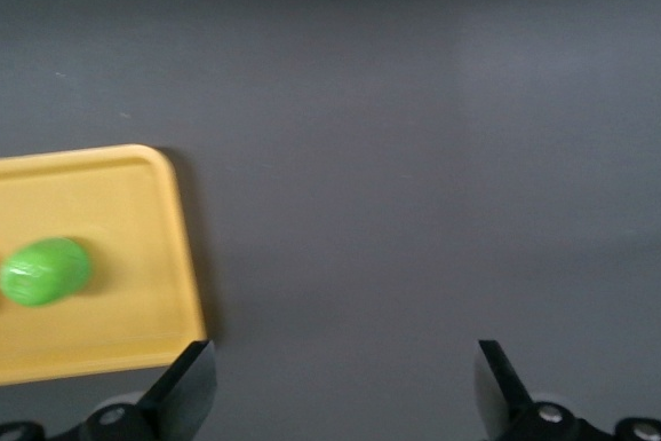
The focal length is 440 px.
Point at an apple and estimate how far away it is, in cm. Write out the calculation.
Location: (44, 270)
Edges: (33, 243), (55, 300)
Size in pixels = sqrt((55 - 33)^2 + (300 - 243)^2) = 61 px
True size: about 7.0 cm
Distance = focal length * true size / size in pixels = 440 * 7.0 / 61 = 50.5 cm
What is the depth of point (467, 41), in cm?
51.0
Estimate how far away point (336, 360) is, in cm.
57.2
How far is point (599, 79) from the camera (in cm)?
52.3
